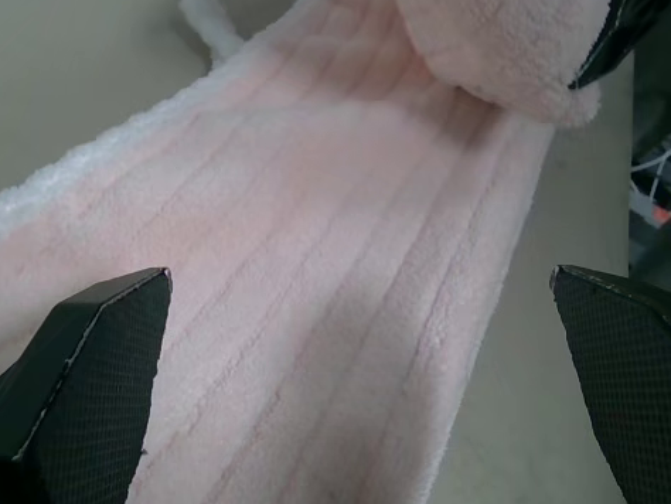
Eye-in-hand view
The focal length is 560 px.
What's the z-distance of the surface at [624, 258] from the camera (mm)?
200
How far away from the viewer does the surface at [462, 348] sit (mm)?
145
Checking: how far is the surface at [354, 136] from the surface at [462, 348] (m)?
0.073
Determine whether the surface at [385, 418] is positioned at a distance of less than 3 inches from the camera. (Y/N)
N.
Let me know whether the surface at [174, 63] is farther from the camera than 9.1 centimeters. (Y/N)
Y.
